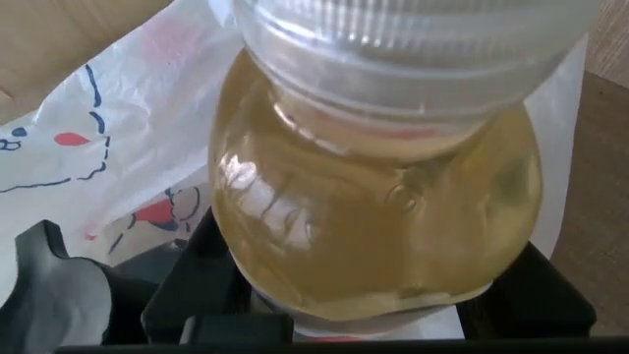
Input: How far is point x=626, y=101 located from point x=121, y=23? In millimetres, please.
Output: 493mm
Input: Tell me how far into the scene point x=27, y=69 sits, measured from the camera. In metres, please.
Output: 0.369m
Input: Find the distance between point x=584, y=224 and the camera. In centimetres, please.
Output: 17.5cm
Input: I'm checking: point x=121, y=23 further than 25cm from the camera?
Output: Yes
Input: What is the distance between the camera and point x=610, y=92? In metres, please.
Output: 0.219m
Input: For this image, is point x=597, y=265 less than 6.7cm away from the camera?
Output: No
